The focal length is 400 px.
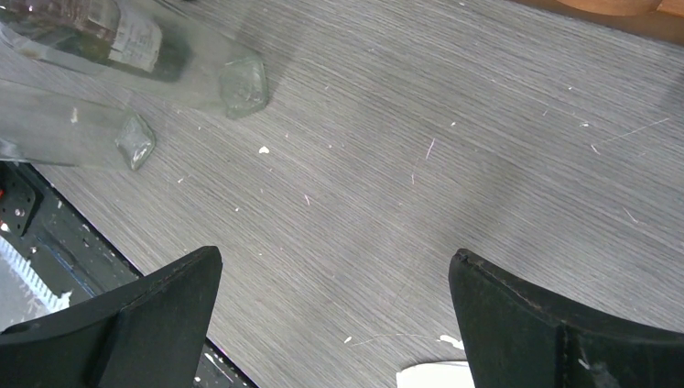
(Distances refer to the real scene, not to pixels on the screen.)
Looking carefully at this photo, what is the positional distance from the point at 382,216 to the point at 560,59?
0.556 feet

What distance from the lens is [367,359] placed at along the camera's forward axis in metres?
0.323

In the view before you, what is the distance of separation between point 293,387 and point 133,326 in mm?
299

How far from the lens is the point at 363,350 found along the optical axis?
0.324m

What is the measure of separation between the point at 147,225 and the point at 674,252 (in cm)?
45.7

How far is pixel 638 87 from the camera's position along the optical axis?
10.11 inches

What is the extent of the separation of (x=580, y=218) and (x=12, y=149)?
449 mm

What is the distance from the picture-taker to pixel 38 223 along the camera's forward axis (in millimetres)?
500

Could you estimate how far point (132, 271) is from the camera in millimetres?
435

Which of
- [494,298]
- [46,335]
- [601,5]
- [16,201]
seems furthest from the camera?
[16,201]

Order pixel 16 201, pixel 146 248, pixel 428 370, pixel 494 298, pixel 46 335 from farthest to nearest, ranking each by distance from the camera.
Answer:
pixel 16 201 > pixel 146 248 > pixel 428 370 > pixel 494 298 > pixel 46 335

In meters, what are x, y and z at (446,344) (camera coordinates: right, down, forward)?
(0.080, 0.115, 0.298)

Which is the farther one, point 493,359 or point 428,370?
point 428,370

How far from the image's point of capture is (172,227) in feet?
1.354

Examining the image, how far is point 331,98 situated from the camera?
0.345 meters

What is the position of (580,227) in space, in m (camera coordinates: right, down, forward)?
(0.162, 0.022, 0.266)

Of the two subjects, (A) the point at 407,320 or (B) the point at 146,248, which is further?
(B) the point at 146,248

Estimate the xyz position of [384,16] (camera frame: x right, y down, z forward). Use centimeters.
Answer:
(3.4, -14.4, 32.8)

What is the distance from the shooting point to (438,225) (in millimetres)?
304

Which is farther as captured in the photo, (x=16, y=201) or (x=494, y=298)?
(x=16, y=201)

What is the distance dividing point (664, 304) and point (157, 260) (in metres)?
0.438

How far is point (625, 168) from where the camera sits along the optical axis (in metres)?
0.258

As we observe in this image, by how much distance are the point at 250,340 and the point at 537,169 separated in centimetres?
28.7
